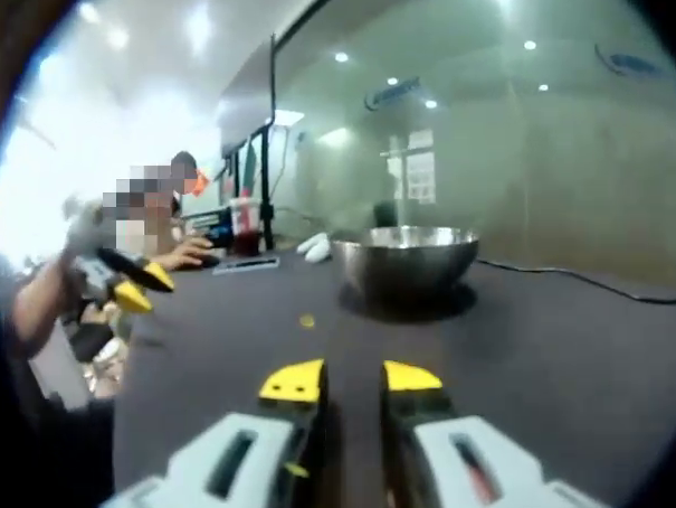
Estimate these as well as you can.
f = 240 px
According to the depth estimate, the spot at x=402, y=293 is 0.236 m from the camera.
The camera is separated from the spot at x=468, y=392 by 0.126 m.
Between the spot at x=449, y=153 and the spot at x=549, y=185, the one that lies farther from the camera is the spot at x=449, y=153.
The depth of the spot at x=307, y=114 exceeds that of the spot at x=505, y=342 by 0.873 m.
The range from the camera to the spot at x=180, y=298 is 0.352 m.
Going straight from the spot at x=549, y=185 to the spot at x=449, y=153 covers 0.285 m.
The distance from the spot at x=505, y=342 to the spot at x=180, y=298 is 0.480 m.
